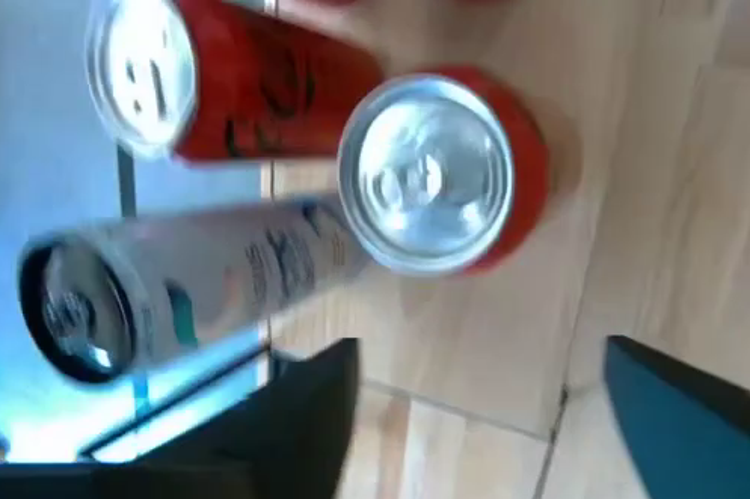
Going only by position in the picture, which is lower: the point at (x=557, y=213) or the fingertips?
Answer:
the fingertips
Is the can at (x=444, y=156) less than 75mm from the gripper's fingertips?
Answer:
yes
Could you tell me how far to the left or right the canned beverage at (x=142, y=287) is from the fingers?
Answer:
105mm to the left
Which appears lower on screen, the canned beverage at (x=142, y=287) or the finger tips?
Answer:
the finger tips
